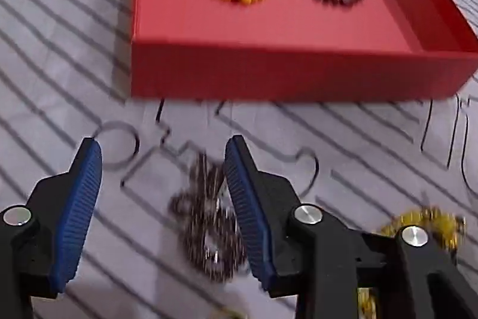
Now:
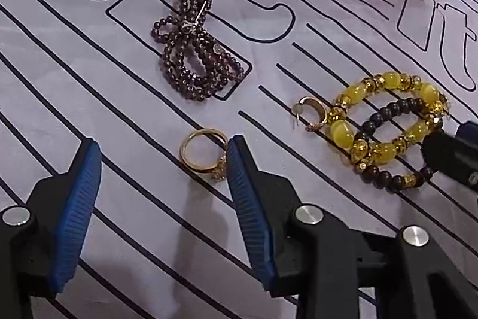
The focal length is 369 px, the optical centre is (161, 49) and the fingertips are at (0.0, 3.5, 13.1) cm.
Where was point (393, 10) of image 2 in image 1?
[418, 127]
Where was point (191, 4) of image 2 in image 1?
[211, 175]
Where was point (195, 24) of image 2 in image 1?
[216, 207]
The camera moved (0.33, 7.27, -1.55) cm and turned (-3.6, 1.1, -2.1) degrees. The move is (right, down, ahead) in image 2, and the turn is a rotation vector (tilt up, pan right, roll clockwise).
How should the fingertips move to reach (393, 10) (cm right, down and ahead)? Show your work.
Match in image 1: (418, 127)
Lens distortion: too large to triangulate
Depth by eye ≈ 22.0 cm
Right of the camera ≈ 16.3 cm
Down from the camera ≈ -2.7 cm
Offset = (right, down, depth) - fingertips = (16.3, -2.7, 22.0) - (0.0, 3.5, 13.1) = (16.3, -6.2, 8.9) cm
Between the fingers? no
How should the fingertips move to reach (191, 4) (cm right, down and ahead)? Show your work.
Match in image 1: (211, 175)
Lens distortion: small
Without the rotation = (211, 175) rotated by (3.6, -1.1, 2.1) degrees = (199, 151)
Shift in y = 151 - 4 = 147 px
Pixels from centre = 151 - 49 = 102 px
Depth = (focal length × move down - pixels from centre × move ahead) / shift = (369 × 7.27 - 102 × (-1.55)) / 147 = (2682.63 - (-158.1)) / 147 = 2840.73 / 147 = 19.3 cm
Right of the camera = (x - centre x) × depth / focal length = (191 - 161) × 19.3 / 369 = 1.6 cm
Down from the camera = (y - centre y) × depth / focal length = (4 - 49) × 19.3 / 369 = -2.4 cm
Offset = (right, down, depth) - fingertips = (1.6, -2.4, 19.3) - (0.0, 3.5, 13.1) = (1.6, -5.9, 6.2) cm
Between the fingers? no
